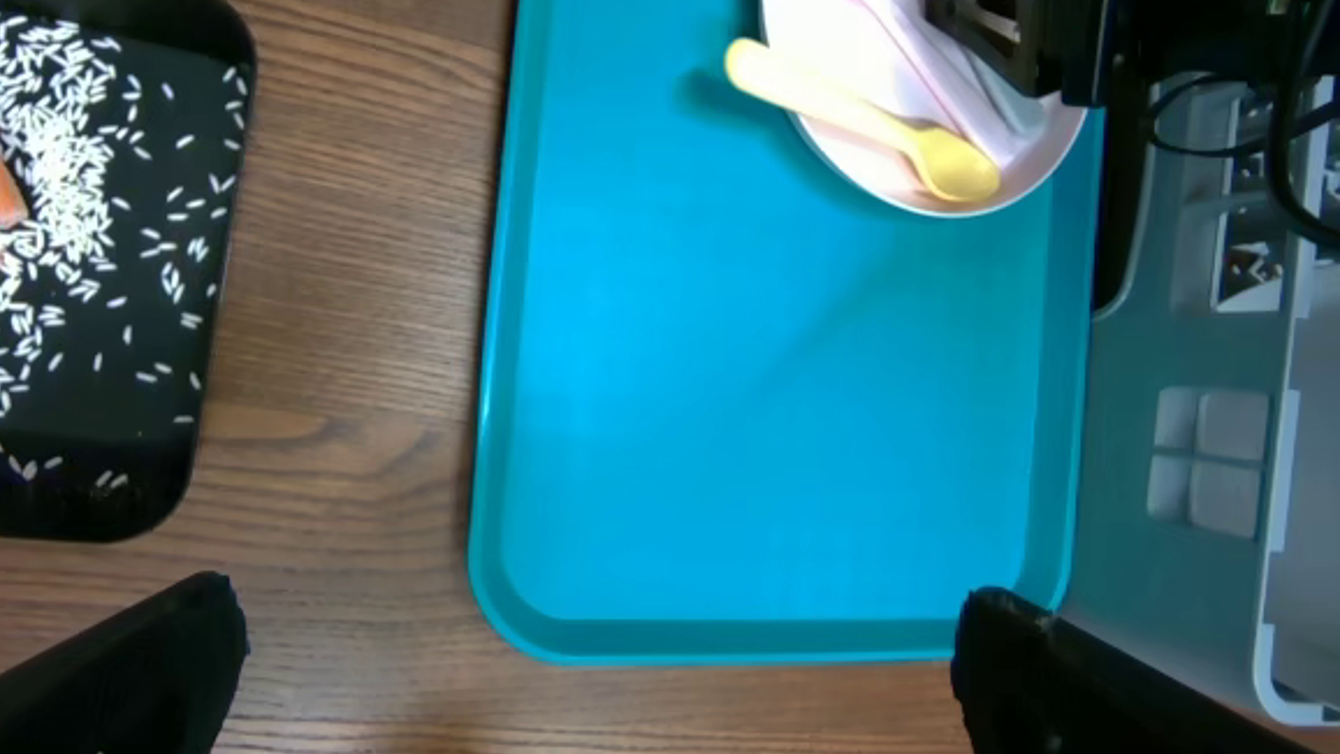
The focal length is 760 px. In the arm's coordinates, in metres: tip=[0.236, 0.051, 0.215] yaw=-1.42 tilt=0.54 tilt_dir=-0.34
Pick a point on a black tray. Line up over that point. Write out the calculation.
Black tray: pixel (100, 418)
Spot straight below the gripper: (451, 434)
Error right in the image ≈ -0.127 m
Error up in the image ≈ 0.007 m
Image right, in the arm's axes = (cos(yaw), sin(yaw)) = (cos(-1.42), sin(-1.42)) = (0.150, -0.989)
Image up, in the arm's axes = (-sin(yaw), cos(yaw)) = (0.989, 0.150)
Move = error right × image right + error up × image up = -0.127 × (0.150, -0.989) + 0.007 × (0.989, 0.150) = (-0.012, 0.127) m
Goal = tip + move = (0.236, 0.051) + (-0.012, 0.127) = (0.224, 0.178) m
Length of the move = √((-0.012)² + 0.127²) = 0.128 m
Lined up to begin with (within 0.02 m)? 0.128 ≥ 0.02, so no
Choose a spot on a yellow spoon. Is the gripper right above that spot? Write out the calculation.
Yellow spoon: pixel (770, 77)
Spot straight below the gripper: (451, 434)
Error right in the image ≈ 0.124 m
Error up in the image ≈ 0.148 m
Image right, in the arm's axes = (cos(yaw), sin(yaw)) = (cos(-1.42), sin(-1.42)) = (0.150, -0.989)
Image up, in the arm's axes = (-sin(yaw), cos(yaw)) = (0.989, 0.150)
Move = error right × image right + error up × image up = 0.124 × (0.150, -0.989) + 0.148 × (0.989, 0.150) = (0.165, -0.100) m
Goal = tip + move = (0.236, 0.051) + (0.165, -0.100) = (0.401, -0.049) m
Length of the move = √(0.165² + (-0.100)²) = 0.193 m
Lined up (within 0.02 m)? 0.193 ≥ 0.02, so no
